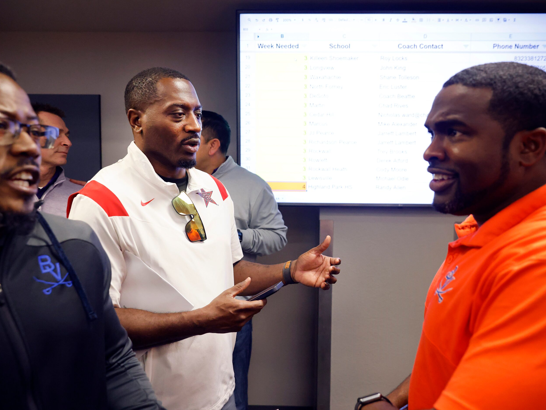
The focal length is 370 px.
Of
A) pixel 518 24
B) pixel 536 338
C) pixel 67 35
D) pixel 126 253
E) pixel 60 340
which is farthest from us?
pixel 67 35

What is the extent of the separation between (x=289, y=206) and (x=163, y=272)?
4.55 feet

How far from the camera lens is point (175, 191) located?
1234 mm

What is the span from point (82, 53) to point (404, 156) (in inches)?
86.3

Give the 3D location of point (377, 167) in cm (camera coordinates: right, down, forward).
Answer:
(63, -22, 221)

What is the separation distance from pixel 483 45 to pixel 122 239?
2155mm

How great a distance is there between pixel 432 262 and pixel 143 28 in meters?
2.33

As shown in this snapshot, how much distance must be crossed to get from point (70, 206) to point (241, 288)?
1.88ft

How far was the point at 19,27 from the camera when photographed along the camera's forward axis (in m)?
2.45

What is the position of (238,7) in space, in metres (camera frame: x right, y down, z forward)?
(-0.19, -1.14, 2.16)

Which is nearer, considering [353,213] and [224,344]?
[224,344]

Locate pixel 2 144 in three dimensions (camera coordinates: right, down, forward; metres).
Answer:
(-0.46, -0.10, 0.65)

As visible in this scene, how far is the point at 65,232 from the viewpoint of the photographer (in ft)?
2.55

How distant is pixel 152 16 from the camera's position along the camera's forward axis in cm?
225

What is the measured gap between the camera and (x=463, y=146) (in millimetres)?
805

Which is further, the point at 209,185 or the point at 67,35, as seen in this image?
the point at 67,35

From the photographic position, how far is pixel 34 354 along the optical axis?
66 centimetres

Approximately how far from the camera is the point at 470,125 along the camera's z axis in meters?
0.79

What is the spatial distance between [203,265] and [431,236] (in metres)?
1.57

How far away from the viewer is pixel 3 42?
252 cm

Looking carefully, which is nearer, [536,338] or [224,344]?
[536,338]

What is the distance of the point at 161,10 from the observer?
2.17 meters

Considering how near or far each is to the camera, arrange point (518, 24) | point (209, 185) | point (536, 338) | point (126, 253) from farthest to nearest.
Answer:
point (518, 24) → point (209, 185) → point (126, 253) → point (536, 338)
